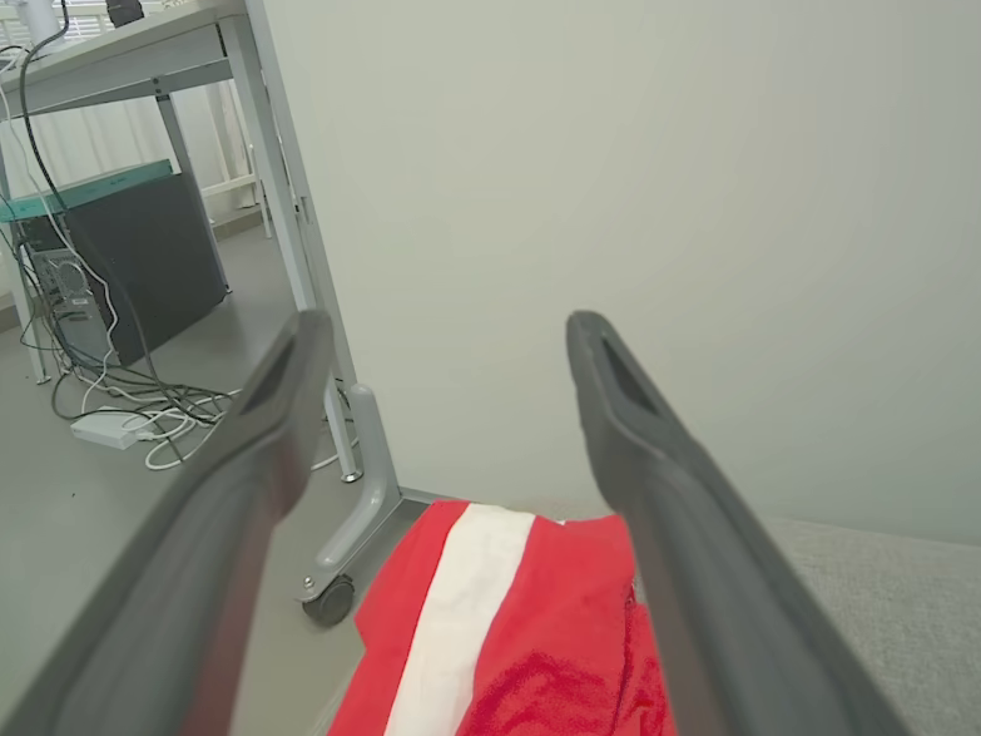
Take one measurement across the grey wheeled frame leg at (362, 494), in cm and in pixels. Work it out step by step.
Actual span ≈ 26.7 cm
Edges: (330, 625), (380, 422)
Span in the image = sqrt((380 - 330)^2 + (625 - 422)^2) = 209 px
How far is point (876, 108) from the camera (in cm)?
46.2
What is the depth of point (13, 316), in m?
2.329
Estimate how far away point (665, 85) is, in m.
0.525
